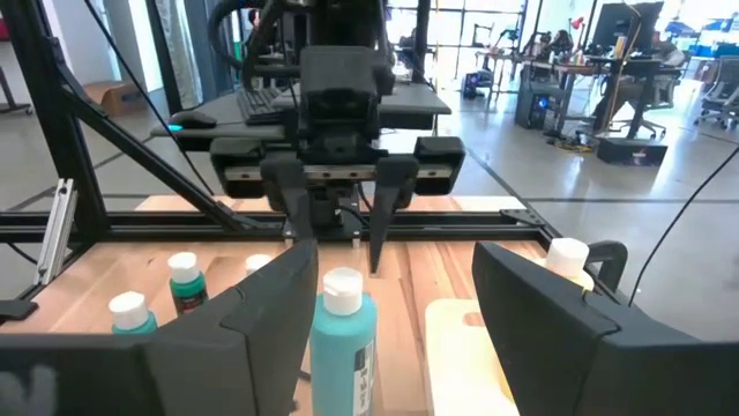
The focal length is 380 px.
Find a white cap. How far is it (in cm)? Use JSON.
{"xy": [342, 279], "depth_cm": 25.3}
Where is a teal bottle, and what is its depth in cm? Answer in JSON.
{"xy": [188, 289], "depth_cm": 38.1}
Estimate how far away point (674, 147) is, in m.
4.245
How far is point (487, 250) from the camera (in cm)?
9.6
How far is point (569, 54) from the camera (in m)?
4.210
